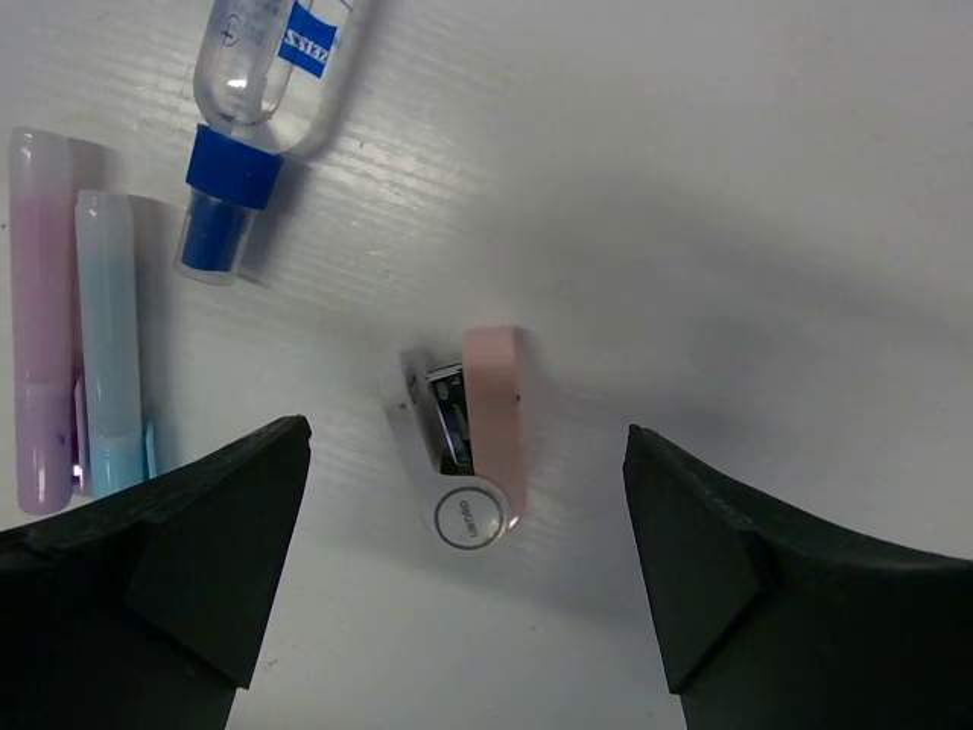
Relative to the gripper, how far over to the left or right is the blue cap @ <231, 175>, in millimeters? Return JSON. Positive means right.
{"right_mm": -63}
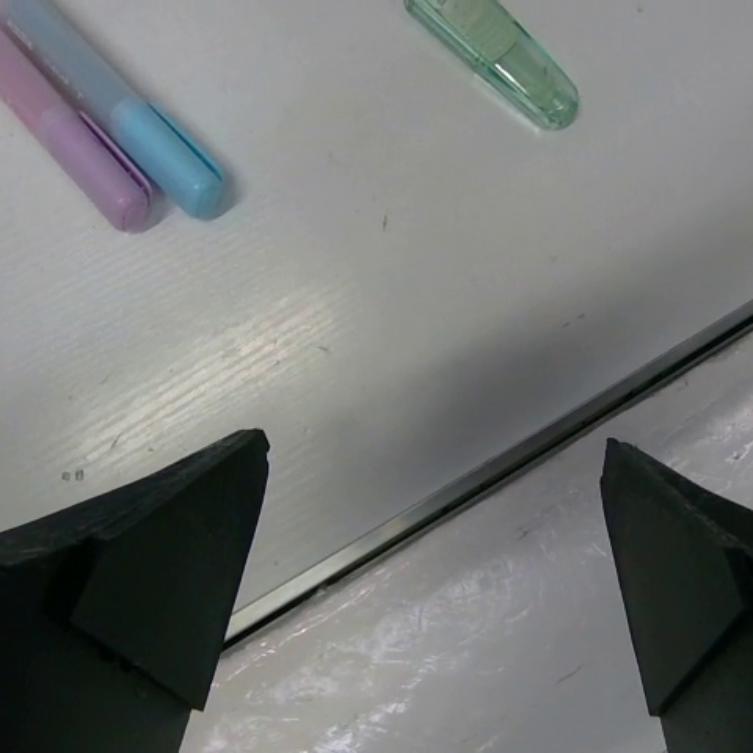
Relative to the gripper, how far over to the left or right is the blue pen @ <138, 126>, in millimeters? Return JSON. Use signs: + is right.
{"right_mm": -113}
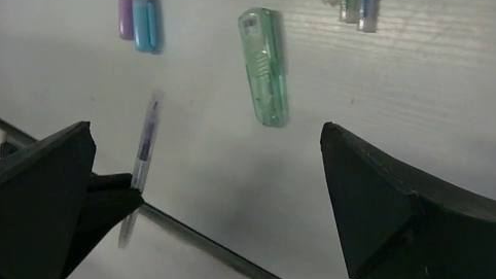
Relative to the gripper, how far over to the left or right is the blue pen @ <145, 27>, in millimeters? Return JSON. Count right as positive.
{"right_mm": -65}
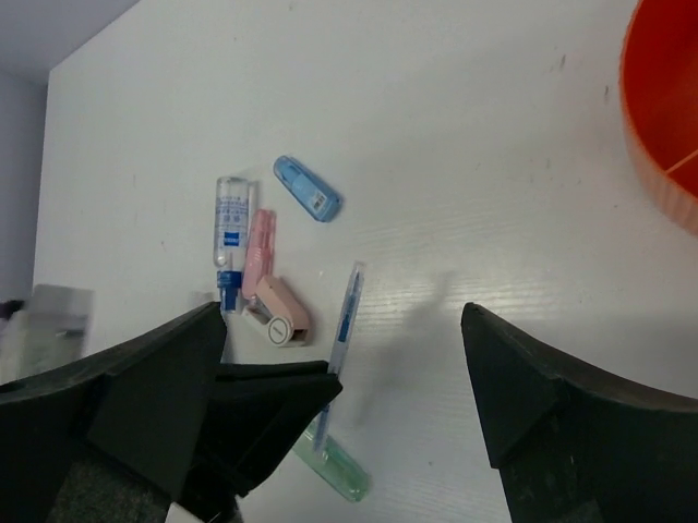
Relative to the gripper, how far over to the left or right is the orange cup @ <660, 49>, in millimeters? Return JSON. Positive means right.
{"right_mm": 142}
